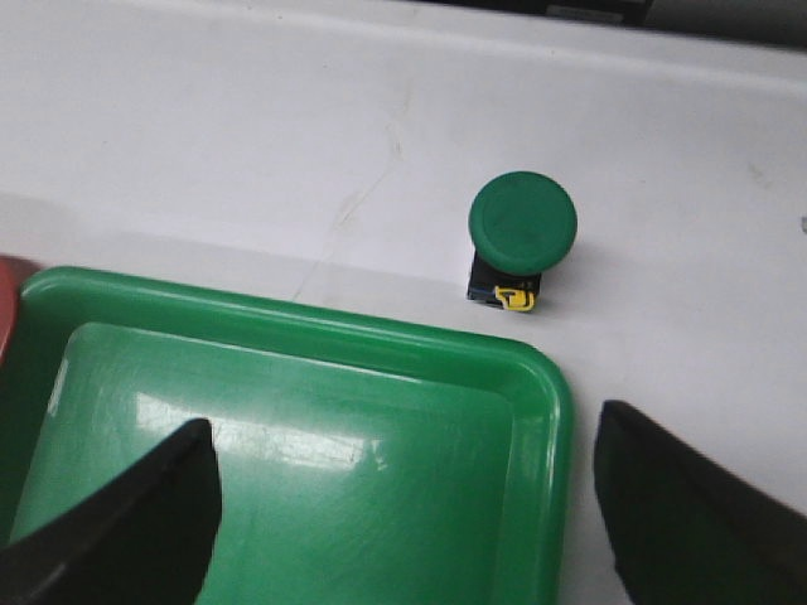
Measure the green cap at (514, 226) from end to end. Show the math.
Real span ≈ 3.8 cm
Edge pixels: (476, 246), (569, 199)
Span in pixels = sqrt((569 - 476)^2 + (246 - 199)^2) = 104 px
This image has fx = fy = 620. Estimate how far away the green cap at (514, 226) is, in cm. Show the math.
Depth = focal length * real span / span in pixels = 620 * 3.8 / 104 = 22.7 cm
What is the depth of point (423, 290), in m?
0.30
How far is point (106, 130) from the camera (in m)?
0.33
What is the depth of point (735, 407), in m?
0.28
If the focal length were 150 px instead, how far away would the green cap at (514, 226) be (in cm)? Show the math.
Depth = focal length * real span / span in pixels = 150 * 3.8 / 104 = 5.5 cm
